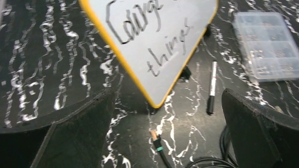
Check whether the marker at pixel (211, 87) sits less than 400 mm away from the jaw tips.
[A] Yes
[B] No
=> A
